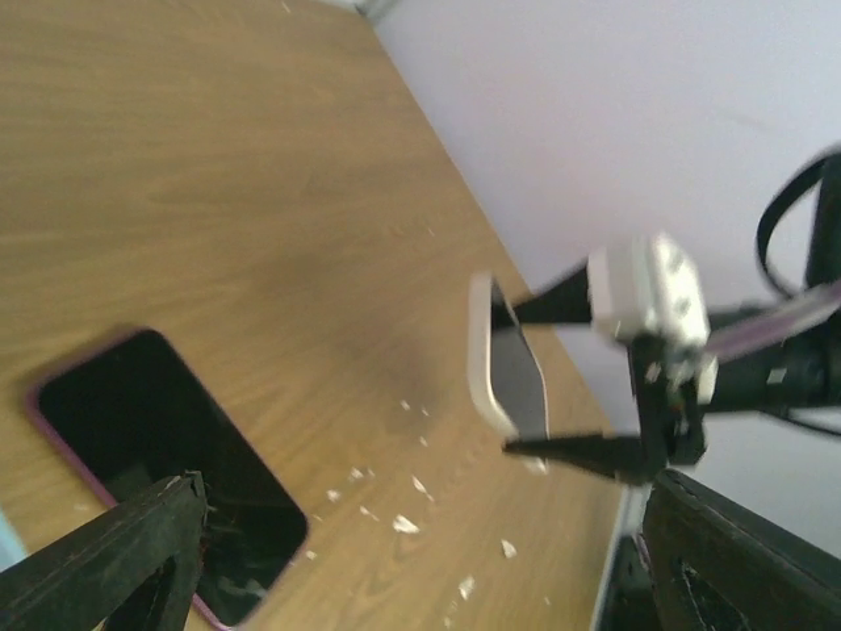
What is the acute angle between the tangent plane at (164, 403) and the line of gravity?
87°.
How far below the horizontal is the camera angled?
33°.
